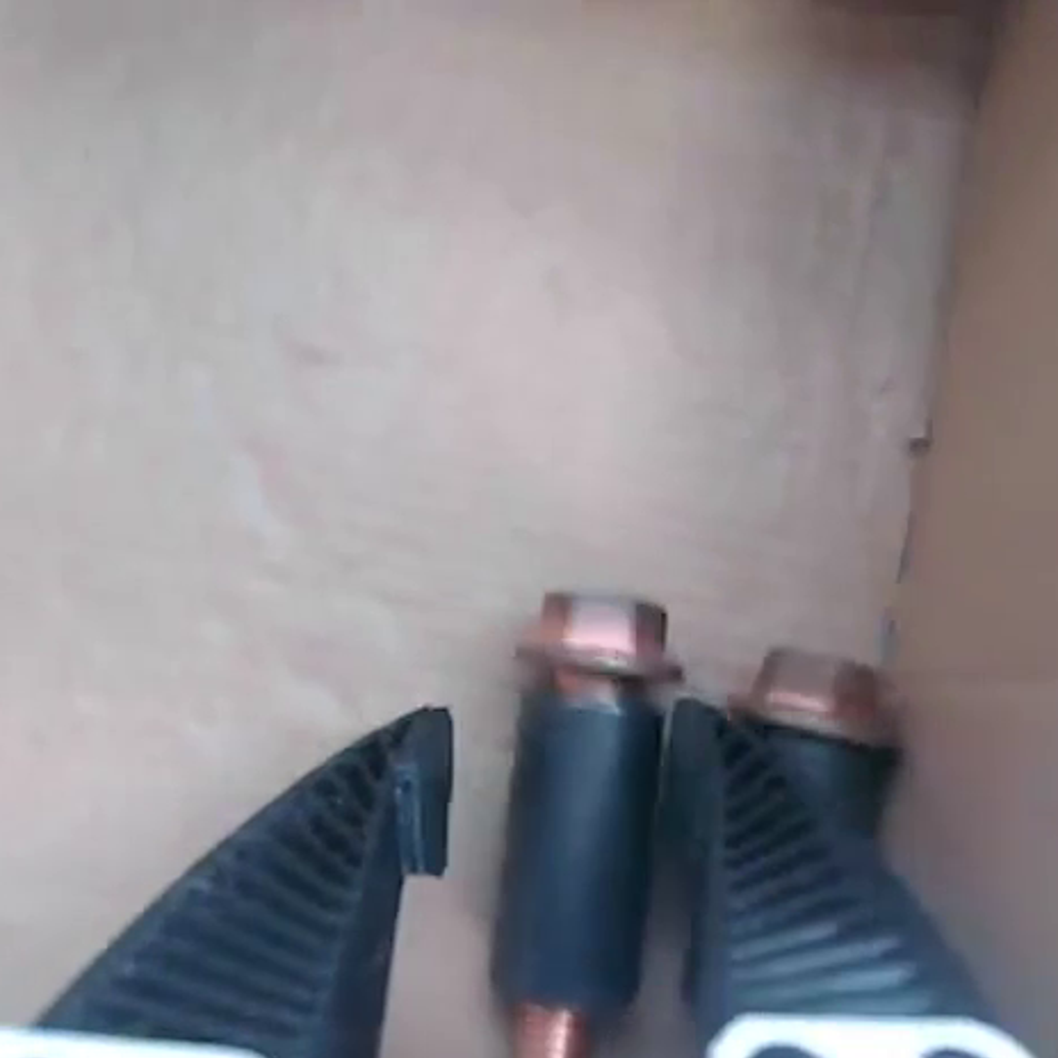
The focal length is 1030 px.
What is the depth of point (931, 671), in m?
0.129
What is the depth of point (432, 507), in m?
0.146
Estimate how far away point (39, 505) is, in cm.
14.8
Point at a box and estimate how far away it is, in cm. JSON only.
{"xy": [299, 336], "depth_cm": 15.0}
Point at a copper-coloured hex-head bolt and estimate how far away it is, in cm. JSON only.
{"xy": [817, 694], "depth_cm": 12.5}
